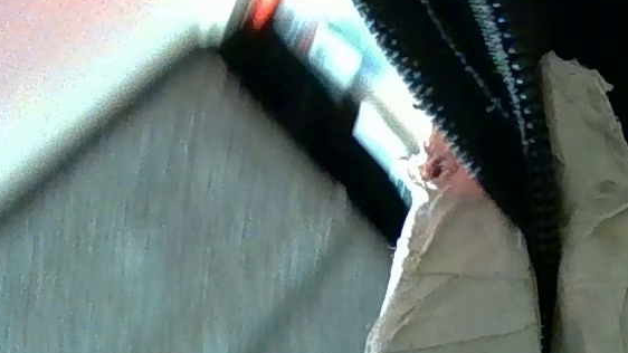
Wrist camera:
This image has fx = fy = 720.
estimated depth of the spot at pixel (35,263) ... 76.8 cm
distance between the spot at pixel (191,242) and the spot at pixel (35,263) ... 14.6 cm
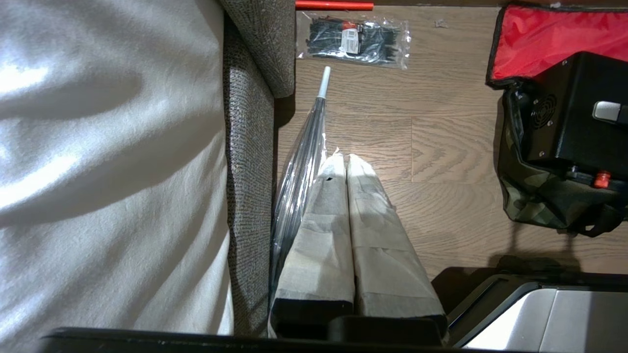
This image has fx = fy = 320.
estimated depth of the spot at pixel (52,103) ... 11.4 cm
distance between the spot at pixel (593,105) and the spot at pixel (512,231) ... 25.6 cm
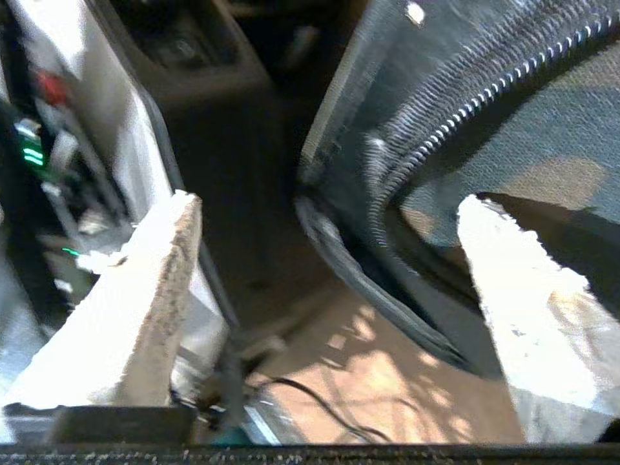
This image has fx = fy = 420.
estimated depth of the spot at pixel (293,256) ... 30.3 cm
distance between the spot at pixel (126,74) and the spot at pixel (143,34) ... 2.8 cm
